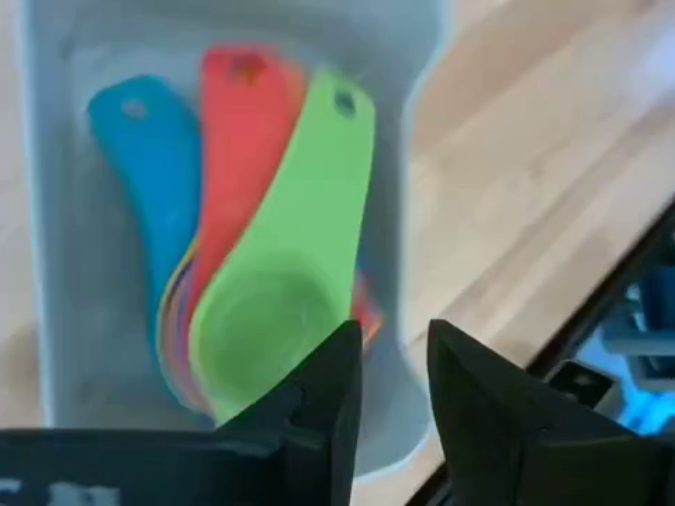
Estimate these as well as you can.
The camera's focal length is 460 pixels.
Q: How much larger is the depth of the measuring cups near (283, 267) than that of the spot at (310, 412)?
A: About 91 millimeters
Q: Do you think the spot at (200, 234) or the spot at (499, 276) is closer to the camera?
A: The spot at (200, 234)
Q: Is the distance from the camera to the spot at (438, 30) smaller than the distance from the camera to the spot at (632, 97)? (Y/N)
A: Y
Q: Verify: the spot at (418, 68) has smaller depth from the camera than the spot at (484, 186). (Y/N)
A: Y
Q: Roughly how far is the spot at (484, 186) from the measuring cups near (283, 267) in the actual scene?
A: About 198 millimeters
